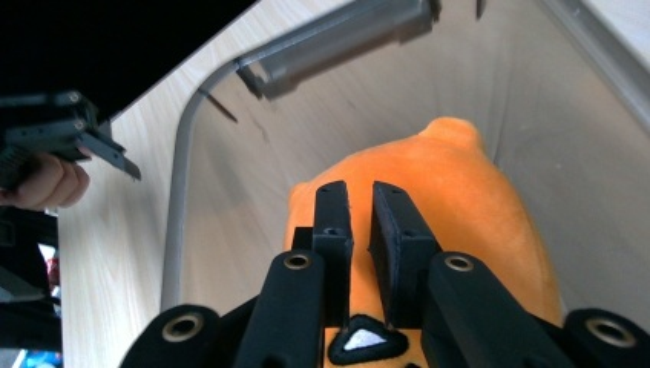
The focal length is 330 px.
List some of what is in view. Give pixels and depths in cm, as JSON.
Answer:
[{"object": "toy", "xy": [468, 200], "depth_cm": 11.5}]

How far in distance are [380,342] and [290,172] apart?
211 millimetres

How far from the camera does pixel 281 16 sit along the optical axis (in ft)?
1.257

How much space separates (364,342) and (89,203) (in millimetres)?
406

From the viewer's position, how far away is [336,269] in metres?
0.078

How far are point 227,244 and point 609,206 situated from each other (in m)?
0.264

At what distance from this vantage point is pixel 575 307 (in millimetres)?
176

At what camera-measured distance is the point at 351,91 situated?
11.69 inches

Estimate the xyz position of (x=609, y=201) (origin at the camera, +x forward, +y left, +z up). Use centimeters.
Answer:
(18.9, -16.4, -1.0)

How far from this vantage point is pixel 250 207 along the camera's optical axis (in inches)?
11.31

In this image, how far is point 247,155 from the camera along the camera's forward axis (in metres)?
0.313

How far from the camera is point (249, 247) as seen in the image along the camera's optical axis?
27.2 centimetres

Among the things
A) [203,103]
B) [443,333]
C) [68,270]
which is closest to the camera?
[443,333]

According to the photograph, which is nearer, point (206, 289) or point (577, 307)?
point (577, 307)

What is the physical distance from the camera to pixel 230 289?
0.860 ft

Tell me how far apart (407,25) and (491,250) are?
110 mm

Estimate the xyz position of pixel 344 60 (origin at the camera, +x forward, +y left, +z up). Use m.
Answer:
(0.170, -0.010, 0.063)

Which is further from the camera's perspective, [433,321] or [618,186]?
[618,186]
